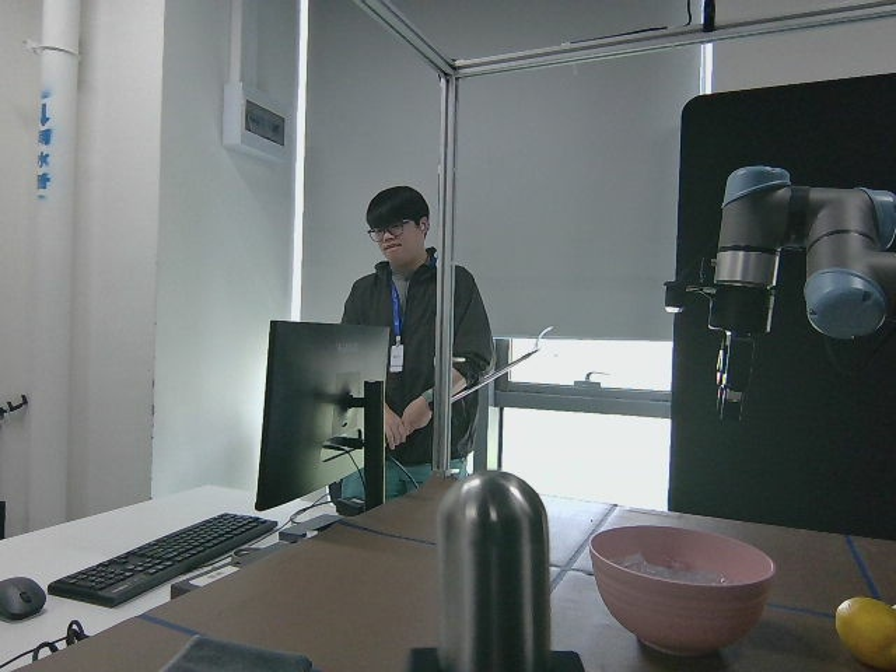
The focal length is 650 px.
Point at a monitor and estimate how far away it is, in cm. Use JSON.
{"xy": [322, 434], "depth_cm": 124.1}
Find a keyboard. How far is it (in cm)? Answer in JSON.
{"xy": [114, 581], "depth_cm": 105.2}
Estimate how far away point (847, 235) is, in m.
0.73
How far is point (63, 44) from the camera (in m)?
2.25
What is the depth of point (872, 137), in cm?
197.8
